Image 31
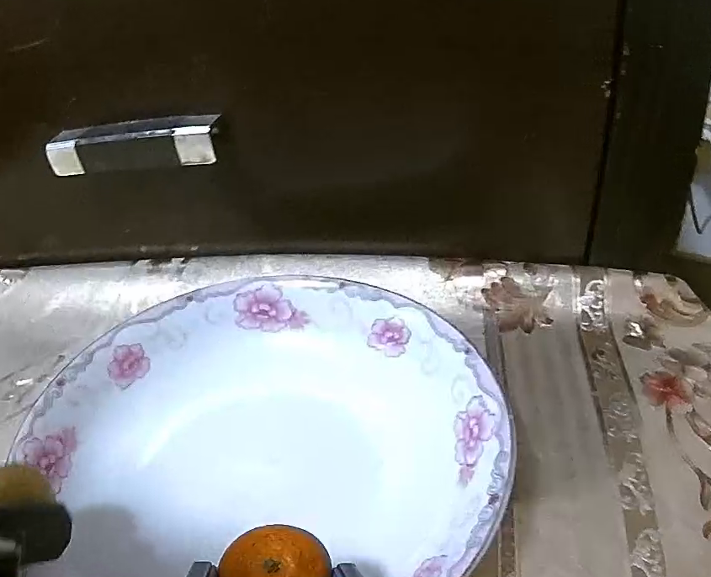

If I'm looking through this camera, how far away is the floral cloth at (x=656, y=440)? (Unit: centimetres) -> Estimated at 22.7 centimeters.
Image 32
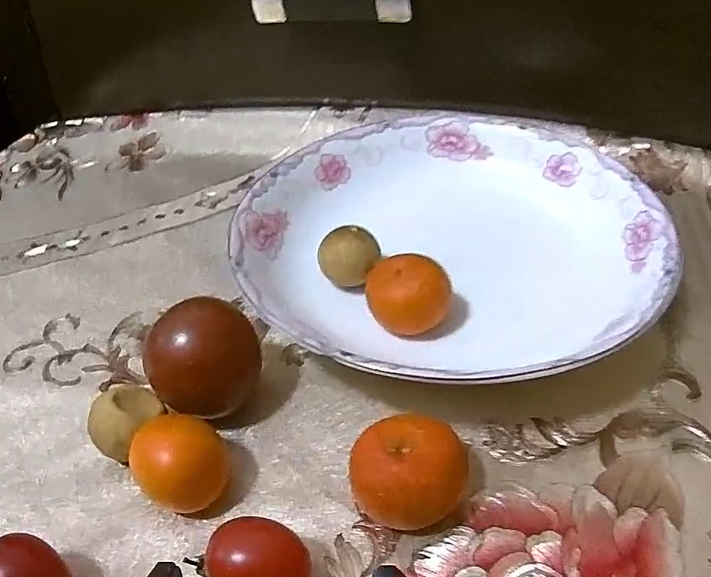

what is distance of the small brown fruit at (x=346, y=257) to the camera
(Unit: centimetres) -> Maybe 23.6 centimeters.
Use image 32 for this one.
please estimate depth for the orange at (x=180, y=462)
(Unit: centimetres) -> The orange at (x=180, y=462) sits about 17.5 centimeters away.
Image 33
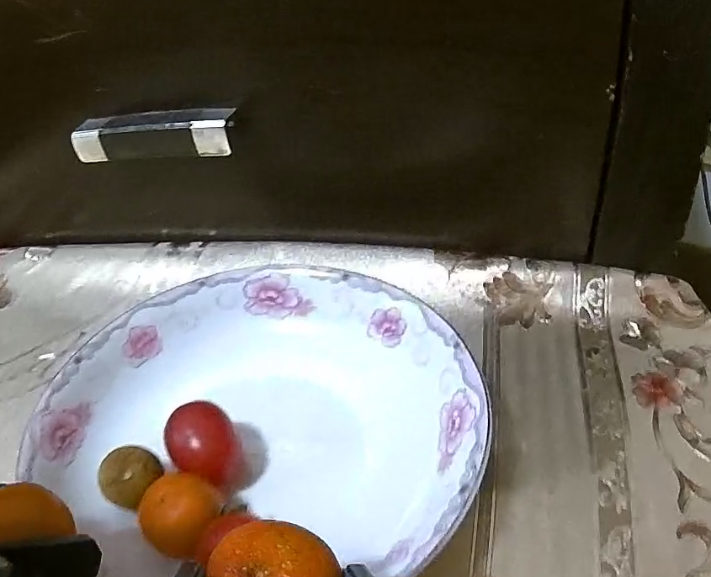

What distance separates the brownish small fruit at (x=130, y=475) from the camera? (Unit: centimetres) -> I'd estimate 20.7 centimeters.
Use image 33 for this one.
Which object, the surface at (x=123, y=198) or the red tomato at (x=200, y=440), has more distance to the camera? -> The surface at (x=123, y=198) is deeper.
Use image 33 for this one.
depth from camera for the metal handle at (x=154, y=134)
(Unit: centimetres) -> Its depth is about 29.4 centimeters.
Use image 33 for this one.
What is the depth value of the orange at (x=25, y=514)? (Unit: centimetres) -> 15.8 centimeters from the camera.
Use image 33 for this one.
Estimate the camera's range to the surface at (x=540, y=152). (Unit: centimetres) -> About 28.2 centimeters from the camera.
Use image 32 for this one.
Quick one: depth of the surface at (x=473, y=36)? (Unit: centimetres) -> Close to 32.7 centimeters.
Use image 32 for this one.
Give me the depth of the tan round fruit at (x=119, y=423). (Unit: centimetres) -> Somewhere near 19.2 centimeters.
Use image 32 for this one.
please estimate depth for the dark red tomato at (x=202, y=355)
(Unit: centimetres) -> 19.7 centimeters.
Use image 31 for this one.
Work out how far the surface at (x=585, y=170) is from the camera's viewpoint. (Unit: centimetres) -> Its depth is about 27.8 centimeters.
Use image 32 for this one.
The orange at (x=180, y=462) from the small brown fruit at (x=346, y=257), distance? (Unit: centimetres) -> About 10.0 centimeters.
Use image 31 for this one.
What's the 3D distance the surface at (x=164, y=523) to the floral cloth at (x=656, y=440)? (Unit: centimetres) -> 19.4 centimeters or so.
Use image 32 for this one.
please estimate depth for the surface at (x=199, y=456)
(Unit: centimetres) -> 17.7 centimeters from the camera.
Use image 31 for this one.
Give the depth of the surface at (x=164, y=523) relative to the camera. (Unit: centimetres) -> About 20.1 centimeters from the camera.
